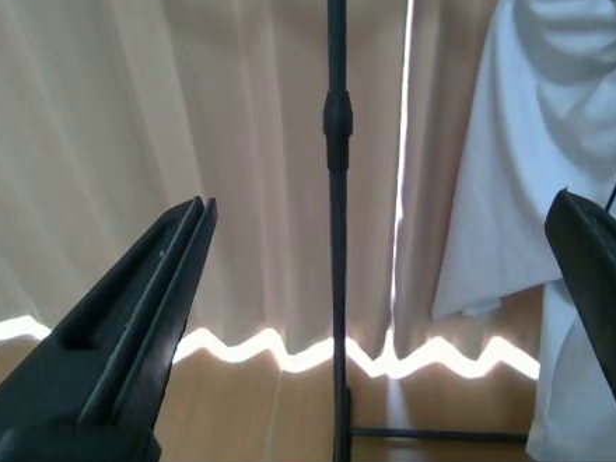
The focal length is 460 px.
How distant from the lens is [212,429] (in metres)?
1.182

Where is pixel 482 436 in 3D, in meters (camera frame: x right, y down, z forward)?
(0.414, 0.487, 1.048)

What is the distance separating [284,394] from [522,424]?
609 mm

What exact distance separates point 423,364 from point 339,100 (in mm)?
935

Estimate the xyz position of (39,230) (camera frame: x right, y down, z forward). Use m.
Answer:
(-0.618, -0.001, 1.109)

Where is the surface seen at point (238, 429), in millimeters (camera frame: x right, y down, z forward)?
(-173, 503, 1174)

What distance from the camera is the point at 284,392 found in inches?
48.78

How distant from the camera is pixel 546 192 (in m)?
0.560

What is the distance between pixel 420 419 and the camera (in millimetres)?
1118

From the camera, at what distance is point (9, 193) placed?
1045 millimetres

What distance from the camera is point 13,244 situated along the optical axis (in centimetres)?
114.7

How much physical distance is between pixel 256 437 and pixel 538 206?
35.59 inches

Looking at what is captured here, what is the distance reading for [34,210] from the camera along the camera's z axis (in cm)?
107.1

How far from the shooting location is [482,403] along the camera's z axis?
1.129m

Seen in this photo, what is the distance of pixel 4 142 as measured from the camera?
3.152 feet
